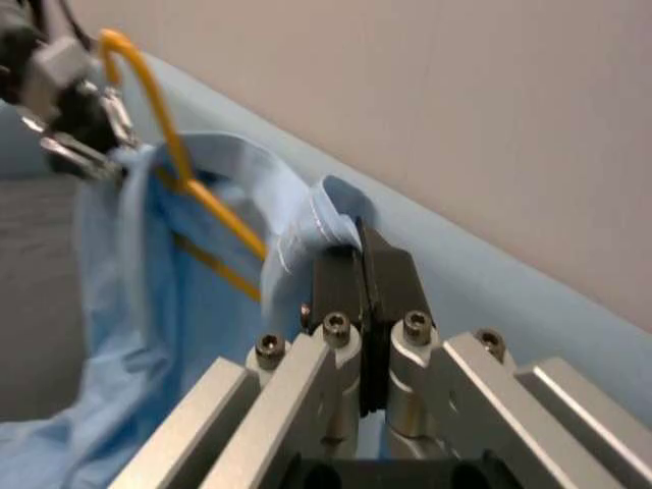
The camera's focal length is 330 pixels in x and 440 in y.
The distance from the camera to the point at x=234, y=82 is 1008 millimetres.
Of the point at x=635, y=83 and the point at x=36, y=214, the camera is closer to the point at x=635, y=83.
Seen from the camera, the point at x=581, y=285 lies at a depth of 523 millimetres.
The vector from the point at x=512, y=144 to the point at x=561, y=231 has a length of 131 millimetres.
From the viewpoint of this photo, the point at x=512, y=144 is 552 millimetres away.
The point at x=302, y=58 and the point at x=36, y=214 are 808 millimetres apart.
